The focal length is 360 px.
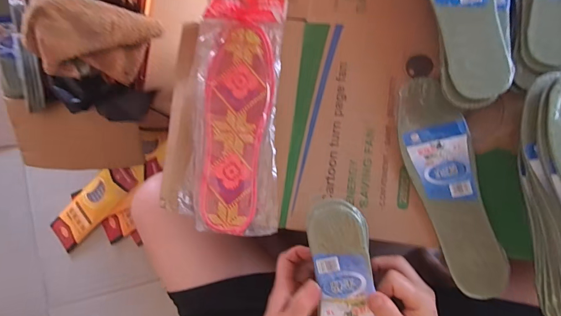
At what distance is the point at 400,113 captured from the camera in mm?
445

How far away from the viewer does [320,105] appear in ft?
1.533

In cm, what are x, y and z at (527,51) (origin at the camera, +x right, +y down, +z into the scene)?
(27.4, -11.8, 40.4)

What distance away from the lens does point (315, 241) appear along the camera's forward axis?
15.15 inches

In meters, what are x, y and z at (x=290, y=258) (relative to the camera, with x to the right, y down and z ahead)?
(0.012, 0.118, 0.421)

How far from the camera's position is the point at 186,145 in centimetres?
45.6

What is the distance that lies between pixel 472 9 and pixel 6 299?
1.319 meters

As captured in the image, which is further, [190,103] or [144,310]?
[144,310]

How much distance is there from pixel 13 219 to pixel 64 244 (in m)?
0.206

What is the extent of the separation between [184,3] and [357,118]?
53.6 centimetres

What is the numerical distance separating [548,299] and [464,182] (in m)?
0.141

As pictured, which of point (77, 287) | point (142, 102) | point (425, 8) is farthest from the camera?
point (77, 287)

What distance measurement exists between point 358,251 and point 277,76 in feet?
0.757

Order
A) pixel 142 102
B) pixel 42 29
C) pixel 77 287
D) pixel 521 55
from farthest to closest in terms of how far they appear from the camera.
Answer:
pixel 77 287 → pixel 142 102 → pixel 42 29 → pixel 521 55

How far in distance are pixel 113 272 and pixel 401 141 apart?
93.2 cm

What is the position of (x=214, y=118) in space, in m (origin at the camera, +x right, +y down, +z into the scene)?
(-0.081, -0.049, 0.445)

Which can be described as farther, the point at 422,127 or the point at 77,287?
the point at 77,287

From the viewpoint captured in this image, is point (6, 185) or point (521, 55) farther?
point (6, 185)

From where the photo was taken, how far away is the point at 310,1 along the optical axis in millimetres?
484

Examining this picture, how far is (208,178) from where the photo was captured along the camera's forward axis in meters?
0.435

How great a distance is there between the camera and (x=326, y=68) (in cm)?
47.2

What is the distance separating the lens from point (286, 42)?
0.482 metres

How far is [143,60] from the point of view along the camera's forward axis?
2.200 ft
